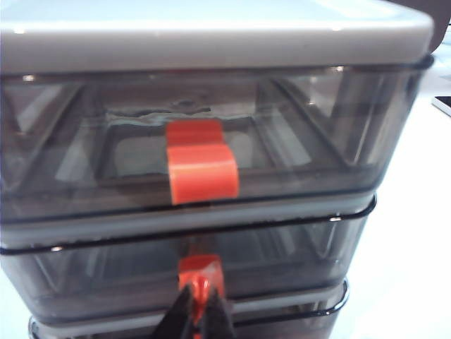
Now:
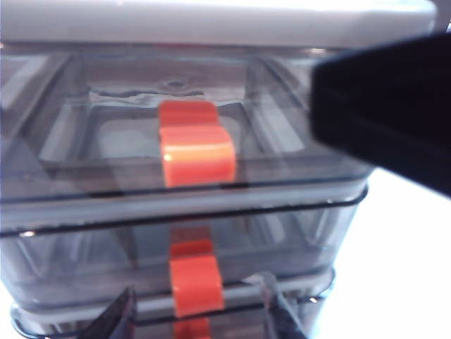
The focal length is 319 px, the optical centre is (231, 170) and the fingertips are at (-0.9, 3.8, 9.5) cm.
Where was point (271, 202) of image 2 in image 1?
[282, 215]
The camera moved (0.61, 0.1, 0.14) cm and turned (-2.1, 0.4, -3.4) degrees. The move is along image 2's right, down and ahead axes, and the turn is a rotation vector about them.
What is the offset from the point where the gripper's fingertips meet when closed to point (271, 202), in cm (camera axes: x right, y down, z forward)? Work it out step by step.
Match in image 1: (282, 215)
Lens distortion: small
With the camera's turn undone = (282, 215) rotated by (2.1, -0.4, 3.4) degrees = (277, 206)
Parallax in x = 277 - 271 = 6 px, too small to triangulate
Depth by eye ~ 11.0 cm
Right of the camera = (x - centre x) * depth / focal length = (271 - 231) * 11.0 / 319 = 1.4 cm
Down from the camera = (y - centre y) * depth / focal length = (202 - 170) * 11.0 / 319 = 1.1 cm
Offset = (right, down, depth) - fingertips = (1.4, 1.1, 11.0) - (-0.9, 3.8, 9.5) = (2.3, -2.7, 1.5) cm
If I closed now, would that point be between the fingertips? no
